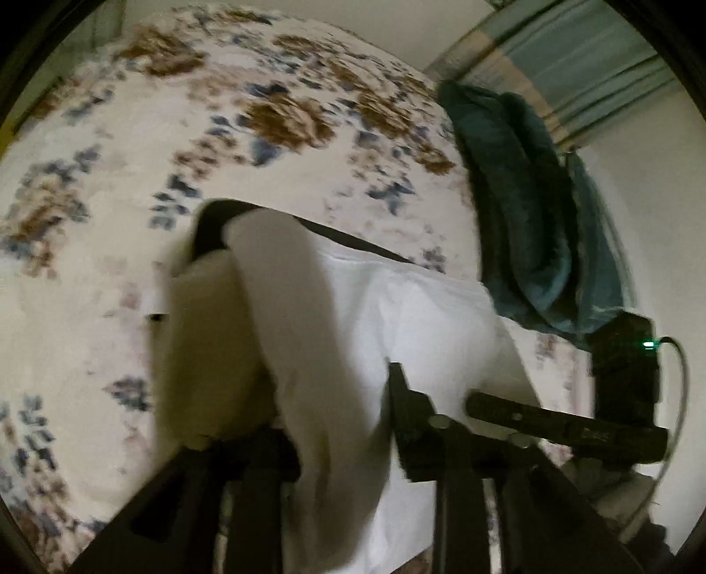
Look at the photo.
The surface at (482, 167) farther than the dark teal cloth located at (521, 212) by? [centimeters] Return JSON.
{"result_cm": 9.2}
Quick one: the surface at (407, 172) or the surface at (140, 207), which is farther out from the camera? Return JSON.
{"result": "surface at (407, 172)"}
The surface at (553, 227) farther than the surface at (193, 209) by? [centimeters] Return JSON.
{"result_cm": 14.3}
how far apart the surface at (416, 164) and the dark teal cloth located at (521, 212)
[centimeters] Return JSON.
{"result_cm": 23.5}
Could you estimate how far the surface at (416, 164) is from the camera? [centimeters] Return JSON.
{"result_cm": 49.3}
From the camera, how far is the surface at (504, 275)? [centimeters] Return JSON.
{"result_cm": 46.3}
Judging from the image, how far is the surface at (553, 227) from the surface at (482, 167)? [centimeters] Return JSON.
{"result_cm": 23.0}
